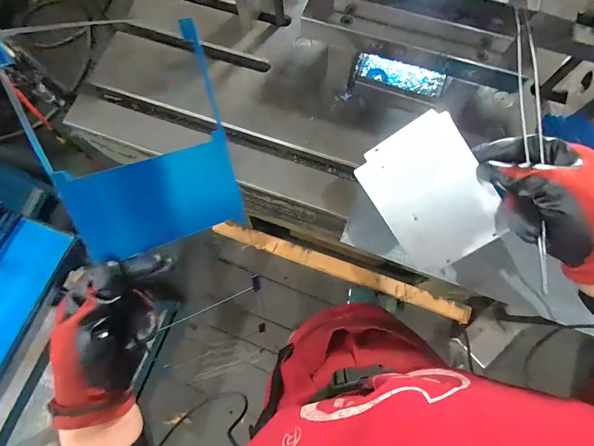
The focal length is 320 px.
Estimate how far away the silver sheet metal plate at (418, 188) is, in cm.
30.8
